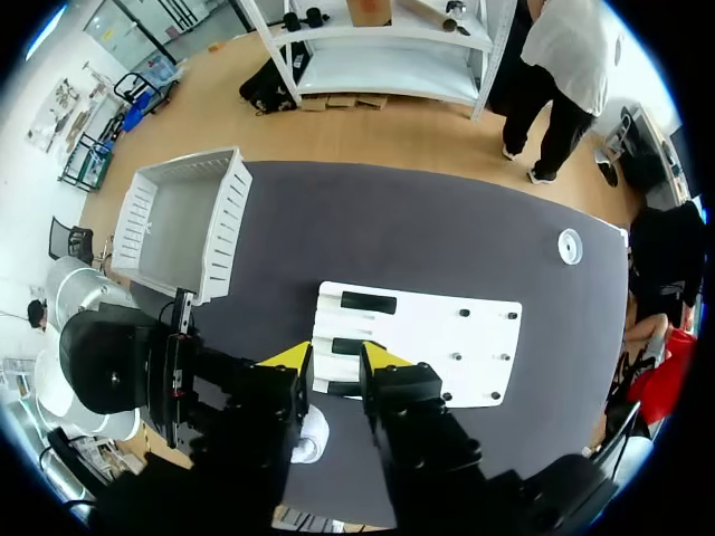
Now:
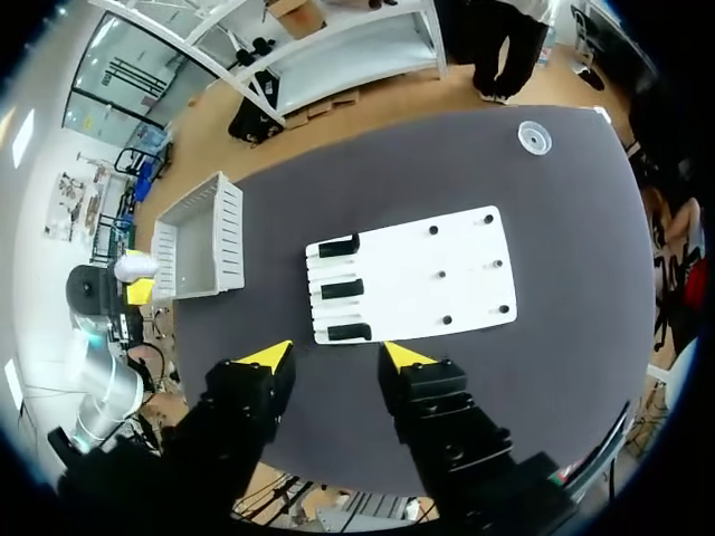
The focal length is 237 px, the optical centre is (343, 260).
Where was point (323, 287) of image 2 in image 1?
[335, 340]
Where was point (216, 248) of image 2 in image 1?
[208, 247]
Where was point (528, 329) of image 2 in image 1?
[509, 416]
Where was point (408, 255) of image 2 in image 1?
[432, 329]
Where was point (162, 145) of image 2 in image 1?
[168, 81]
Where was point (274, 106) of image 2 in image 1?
[296, 81]
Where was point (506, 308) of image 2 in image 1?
[498, 396]
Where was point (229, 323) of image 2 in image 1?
[198, 330]
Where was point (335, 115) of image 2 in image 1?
[354, 114]
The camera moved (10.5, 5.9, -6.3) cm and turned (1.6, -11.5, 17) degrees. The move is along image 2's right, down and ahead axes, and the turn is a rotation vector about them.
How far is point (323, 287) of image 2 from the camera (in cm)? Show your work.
Match in image 1: (335, 340)
Lens distortion: small
With the camera's turn undone = (335, 340) rotated by (-1.6, 11.5, -17) degrees = (408, 341)
Parallax in x = 408 - 323 = 85 px
Pixels from centre = 408 - 343 = 65 px
Depth = (focal length * move right - pixels from centre * move ahead) / parallax = (237 * 10.5 - 65 * (-6.3)) / 85 = (2488.5 - (-409.5)) / 85 = 2898 / 85 = 34.1 cm
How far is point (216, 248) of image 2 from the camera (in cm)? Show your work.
Match in image 1: (208, 247)
Lens distortion: too large to triangulate
Depth by eye ≈ 37.2 cm
